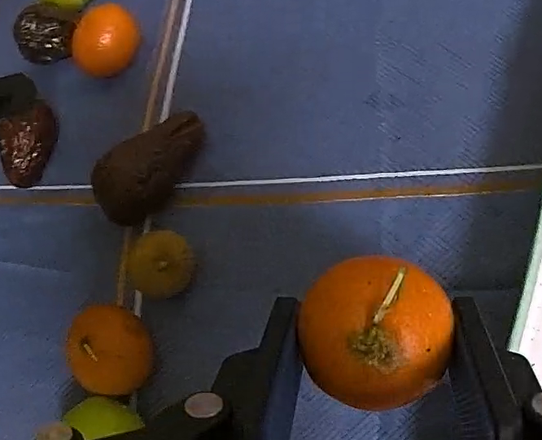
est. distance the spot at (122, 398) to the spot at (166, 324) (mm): 35
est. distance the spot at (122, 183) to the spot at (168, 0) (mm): 123
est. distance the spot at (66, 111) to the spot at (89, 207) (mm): 65
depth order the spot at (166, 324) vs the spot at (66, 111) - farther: spot at (66, 111)
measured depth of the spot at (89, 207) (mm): 226
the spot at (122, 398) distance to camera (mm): 180
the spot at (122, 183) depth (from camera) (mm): 191
